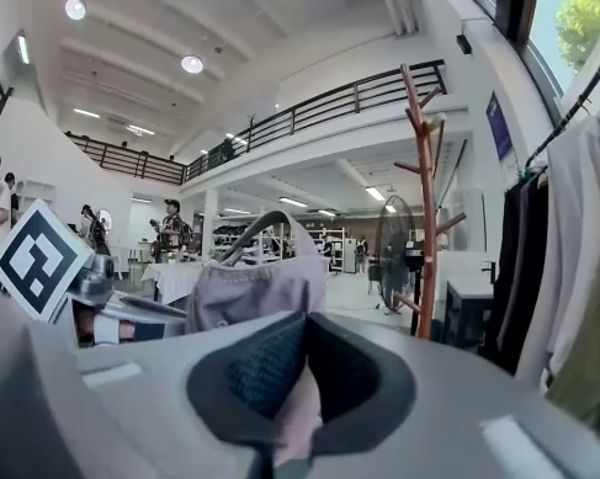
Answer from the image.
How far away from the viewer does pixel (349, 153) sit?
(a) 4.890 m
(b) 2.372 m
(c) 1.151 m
b
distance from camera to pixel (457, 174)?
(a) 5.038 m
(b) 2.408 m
b
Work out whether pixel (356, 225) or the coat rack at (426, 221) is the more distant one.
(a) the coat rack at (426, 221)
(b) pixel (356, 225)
b
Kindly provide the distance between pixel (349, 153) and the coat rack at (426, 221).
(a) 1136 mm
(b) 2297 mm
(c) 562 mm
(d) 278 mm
b
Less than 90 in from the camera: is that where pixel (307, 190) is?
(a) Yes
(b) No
b
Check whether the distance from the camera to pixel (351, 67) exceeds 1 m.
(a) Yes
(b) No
a
